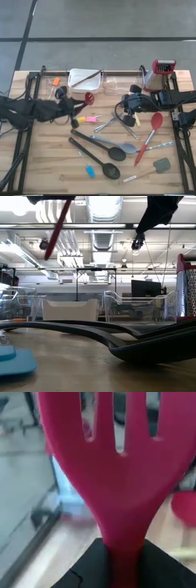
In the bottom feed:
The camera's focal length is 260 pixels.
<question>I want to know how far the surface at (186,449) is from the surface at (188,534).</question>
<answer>48.2 centimeters</answer>
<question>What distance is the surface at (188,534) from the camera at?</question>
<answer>I'd estimate 52.8 centimeters.</answer>
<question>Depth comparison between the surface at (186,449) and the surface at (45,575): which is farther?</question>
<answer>The surface at (45,575).</answer>
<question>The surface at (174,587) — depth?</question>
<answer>I'd say 6.4 centimeters.</answer>
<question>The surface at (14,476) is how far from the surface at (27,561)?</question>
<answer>Around 267.0 centimeters.</answer>
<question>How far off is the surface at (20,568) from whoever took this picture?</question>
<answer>Somewhere near 54.2 centimeters.</answer>
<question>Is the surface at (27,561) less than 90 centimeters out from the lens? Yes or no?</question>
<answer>Yes.</answer>
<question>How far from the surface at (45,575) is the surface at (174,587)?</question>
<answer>~49.3 centimeters</answer>
